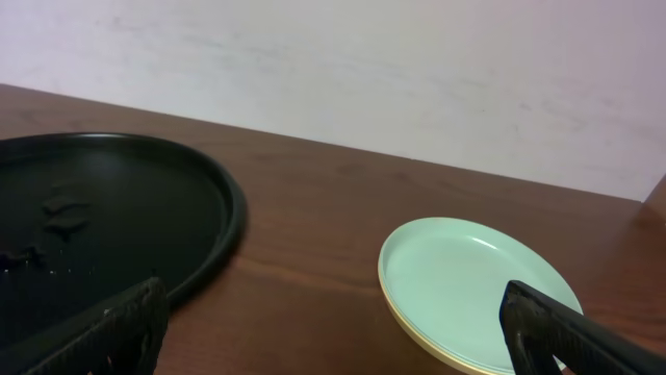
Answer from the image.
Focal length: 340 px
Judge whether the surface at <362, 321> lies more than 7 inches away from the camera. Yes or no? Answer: Yes
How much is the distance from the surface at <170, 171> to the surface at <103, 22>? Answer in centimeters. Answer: It comes to 32.0 centimeters.
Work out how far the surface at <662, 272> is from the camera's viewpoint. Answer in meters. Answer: The depth is 0.440 meters.
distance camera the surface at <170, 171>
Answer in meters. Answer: Roughly 0.457 meters.
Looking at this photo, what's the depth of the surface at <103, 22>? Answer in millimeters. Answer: The surface at <103, 22> sits about 562 millimeters away.
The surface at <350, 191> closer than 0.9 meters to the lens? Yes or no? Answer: Yes
